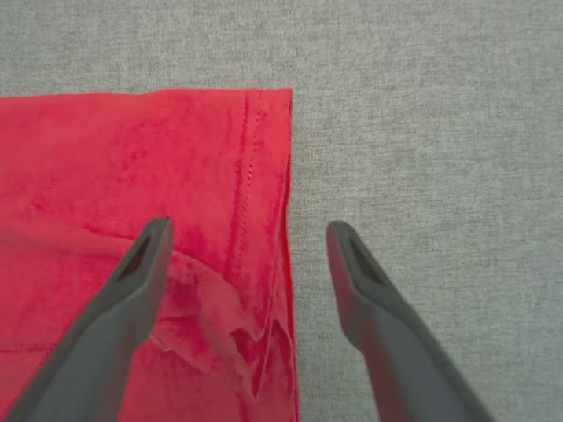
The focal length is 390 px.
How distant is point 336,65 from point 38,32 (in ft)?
0.40

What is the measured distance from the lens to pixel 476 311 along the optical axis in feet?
0.50

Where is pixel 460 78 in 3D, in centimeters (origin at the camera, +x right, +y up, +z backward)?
(6.8, 5.1, -15.4)

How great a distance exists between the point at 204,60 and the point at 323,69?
0.05 metres

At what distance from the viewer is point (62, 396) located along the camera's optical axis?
0.190ft

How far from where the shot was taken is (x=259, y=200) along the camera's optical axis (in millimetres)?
142

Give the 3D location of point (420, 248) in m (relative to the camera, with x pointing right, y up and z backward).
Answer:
(0.051, -0.014, -0.151)

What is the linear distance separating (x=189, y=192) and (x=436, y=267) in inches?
3.75

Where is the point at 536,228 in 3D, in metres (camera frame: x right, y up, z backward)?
(0.093, -0.006, -0.153)

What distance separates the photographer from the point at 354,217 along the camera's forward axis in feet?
0.49

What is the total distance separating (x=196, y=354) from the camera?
14.4cm

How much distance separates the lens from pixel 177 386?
146 millimetres

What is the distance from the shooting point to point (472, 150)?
0.501 feet

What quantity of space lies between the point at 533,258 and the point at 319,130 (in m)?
0.09

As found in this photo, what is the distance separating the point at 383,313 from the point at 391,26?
12.0cm

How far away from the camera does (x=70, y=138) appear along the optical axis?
0.468 ft

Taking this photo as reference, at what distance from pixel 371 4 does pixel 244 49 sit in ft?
0.17

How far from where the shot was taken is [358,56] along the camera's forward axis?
0.15 m
